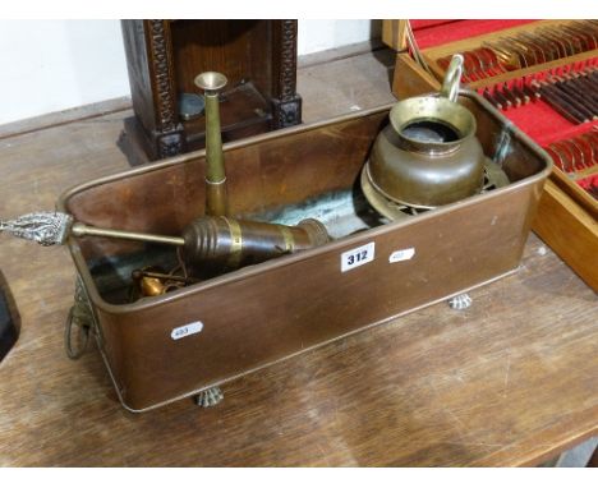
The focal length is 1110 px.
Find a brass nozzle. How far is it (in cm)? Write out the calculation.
Location: (214, 144)
Opposite edges: (210, 72), (217, 215)
Span in the image = sqrt((217 - 210)^2 + (215 - 72)^2) = 143 px
True span ≈ 14.4 cm
Depth = focal length * true span / span in the image = 1110 * 14.4 / 143 = 111.8 cm
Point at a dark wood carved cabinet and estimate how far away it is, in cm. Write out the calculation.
Location: (205, 53)
Opposite edges: (132, 95), (295, 63)
Span in the image = sqrt((295 - 132)^2 + (95 - 63)^2) = 166 px
True span ≈ 20.4 cm
Depth = focal length * true span / span in the image = 1110 * 20.4 / 166 = 136.4 cm
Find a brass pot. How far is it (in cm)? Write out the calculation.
Location: (426, 152)
Opposite edges: (375, 207), (464, 107)
Span in the image = sqrt((464 - 375)^2 + (207 - 107)^2) = 134 px
True span ≈ 14.2 cm
Depth = focal length * true span / span in the image = 1110 * 14.2 / 134 = 117.6 cm
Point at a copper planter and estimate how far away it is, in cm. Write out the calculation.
Location: (297, 280)
Opposite edges: (93, 303), (542, 184)
Span in the image = sqrt((542 - 93)^2 + (303 - 184)^2) = 465 px
True span ≈ 47.4 cm
Depth = focal length * true span / span in the image = 1110 * 47.4 / 465 = 113.1 cm
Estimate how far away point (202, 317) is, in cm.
103.8
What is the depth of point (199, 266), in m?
1.12
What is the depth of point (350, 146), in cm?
125.5
